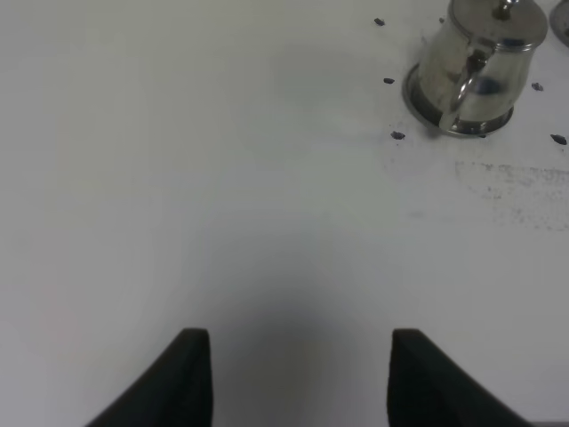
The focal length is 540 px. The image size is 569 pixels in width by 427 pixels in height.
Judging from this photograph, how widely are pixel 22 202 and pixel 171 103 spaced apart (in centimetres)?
13.7

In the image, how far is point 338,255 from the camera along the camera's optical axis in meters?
0.383

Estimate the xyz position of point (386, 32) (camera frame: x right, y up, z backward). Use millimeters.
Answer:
(93, 176, -517)

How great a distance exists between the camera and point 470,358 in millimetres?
350

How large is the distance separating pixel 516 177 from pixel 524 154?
0.090 ft

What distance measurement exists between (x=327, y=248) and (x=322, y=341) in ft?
0.226

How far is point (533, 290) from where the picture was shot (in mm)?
380

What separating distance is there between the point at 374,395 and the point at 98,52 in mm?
360

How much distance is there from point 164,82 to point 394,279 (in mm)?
252

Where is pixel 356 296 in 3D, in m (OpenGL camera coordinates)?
(0.046, -0.054, -0.367)

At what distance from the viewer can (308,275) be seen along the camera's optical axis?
373 mm

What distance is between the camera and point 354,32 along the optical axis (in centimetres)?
51.3

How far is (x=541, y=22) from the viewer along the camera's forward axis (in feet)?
1.287

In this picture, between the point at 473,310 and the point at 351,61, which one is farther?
the point at 351,61

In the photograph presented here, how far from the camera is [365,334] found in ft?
1.157

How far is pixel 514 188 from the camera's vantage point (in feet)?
1.402

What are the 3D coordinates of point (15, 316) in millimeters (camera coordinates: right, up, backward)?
(-172, -62, -342)

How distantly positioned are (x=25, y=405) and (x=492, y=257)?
319 mm

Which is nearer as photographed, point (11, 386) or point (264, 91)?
point (11, 386)

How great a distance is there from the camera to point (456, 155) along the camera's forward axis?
1.450ft
